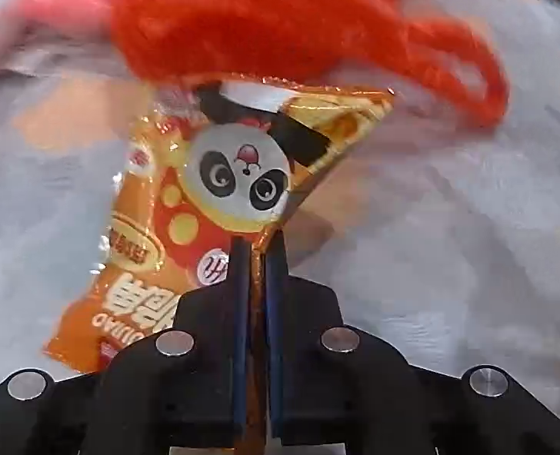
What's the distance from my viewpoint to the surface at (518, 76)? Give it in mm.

211 mm.

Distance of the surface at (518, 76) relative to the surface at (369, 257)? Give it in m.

0.137 m.

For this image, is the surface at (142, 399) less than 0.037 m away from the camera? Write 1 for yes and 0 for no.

0

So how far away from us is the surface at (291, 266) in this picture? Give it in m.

0.151 m.

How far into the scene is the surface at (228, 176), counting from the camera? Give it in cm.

12.6 cm.

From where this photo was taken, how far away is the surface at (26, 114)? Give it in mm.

175 mm.

